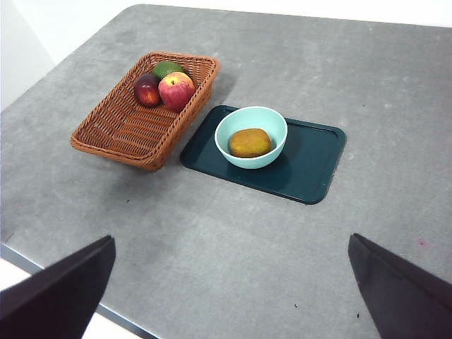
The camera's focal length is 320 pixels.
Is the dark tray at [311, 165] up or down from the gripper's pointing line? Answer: down
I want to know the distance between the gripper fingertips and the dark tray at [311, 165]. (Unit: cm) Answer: 42.8 cm
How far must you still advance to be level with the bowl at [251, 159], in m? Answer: 0.361 m
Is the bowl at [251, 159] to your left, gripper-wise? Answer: no
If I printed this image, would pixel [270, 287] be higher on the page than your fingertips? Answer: no
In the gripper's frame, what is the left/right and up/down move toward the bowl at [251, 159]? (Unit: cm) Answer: right 3.1 cm, down 9.4 cm
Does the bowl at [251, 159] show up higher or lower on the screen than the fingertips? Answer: higher
